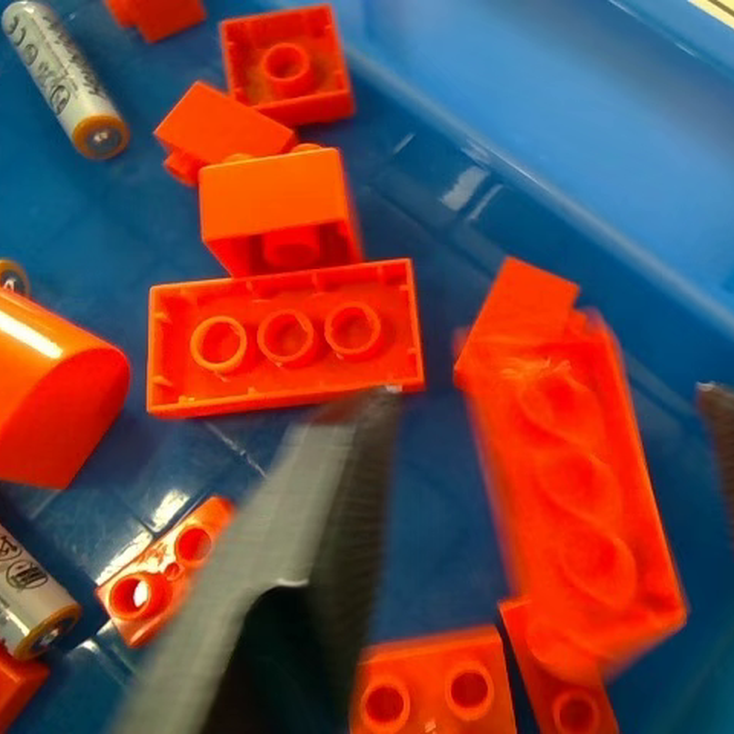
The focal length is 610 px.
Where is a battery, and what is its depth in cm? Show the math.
Pixel: (71, 87)
Edges: (42, 92), (86, 64)
Apparent span = sqrt((86 - 42)^2 + (92 - 64)^2) = 52 px
Real span ≈ 1.4 cm
Distance from the camera = focal length * real span / apparent span = 610 * 1.4 / 52 = 16.4 cm
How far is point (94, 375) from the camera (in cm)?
13.3
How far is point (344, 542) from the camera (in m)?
0.069
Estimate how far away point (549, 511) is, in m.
0.115
